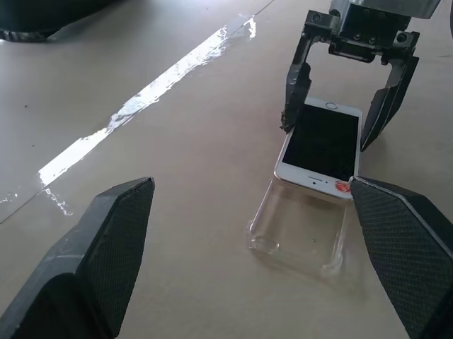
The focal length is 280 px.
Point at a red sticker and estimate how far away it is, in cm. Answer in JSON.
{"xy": [342, 186], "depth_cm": 18.6}
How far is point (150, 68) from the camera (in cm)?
31.1
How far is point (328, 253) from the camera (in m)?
0.173
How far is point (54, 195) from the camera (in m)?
0.201
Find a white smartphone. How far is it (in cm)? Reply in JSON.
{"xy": [318, 158], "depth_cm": 20.4}
